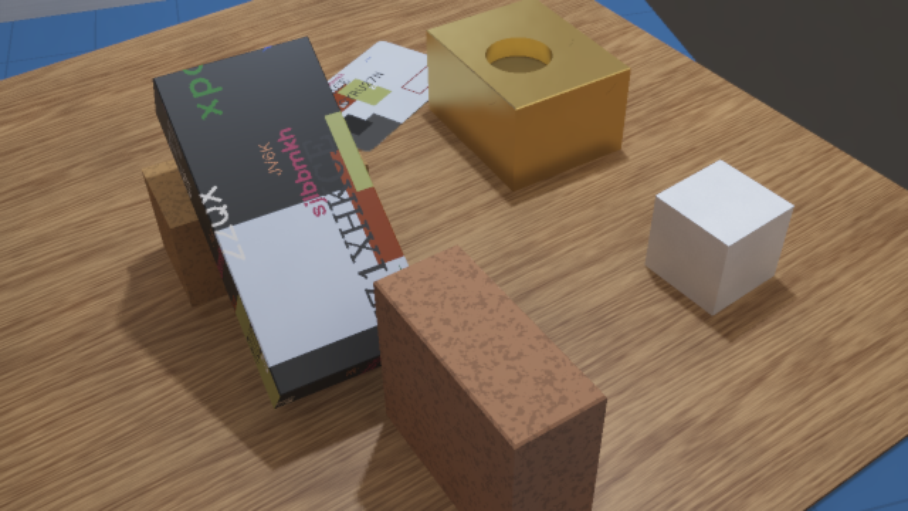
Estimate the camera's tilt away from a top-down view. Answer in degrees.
Around 47°.

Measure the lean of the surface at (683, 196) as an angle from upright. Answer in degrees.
Around 90°.

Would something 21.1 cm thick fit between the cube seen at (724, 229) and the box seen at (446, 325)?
No.

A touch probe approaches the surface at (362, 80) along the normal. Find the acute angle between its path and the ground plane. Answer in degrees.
Around 90°.

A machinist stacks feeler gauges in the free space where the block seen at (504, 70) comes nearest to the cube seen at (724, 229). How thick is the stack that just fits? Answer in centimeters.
Around 6.4 cm.

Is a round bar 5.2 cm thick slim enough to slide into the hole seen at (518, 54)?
No.

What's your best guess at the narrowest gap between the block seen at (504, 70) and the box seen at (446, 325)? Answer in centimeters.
Around 11.0 cm.

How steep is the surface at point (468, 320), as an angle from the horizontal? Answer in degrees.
Around 0°.

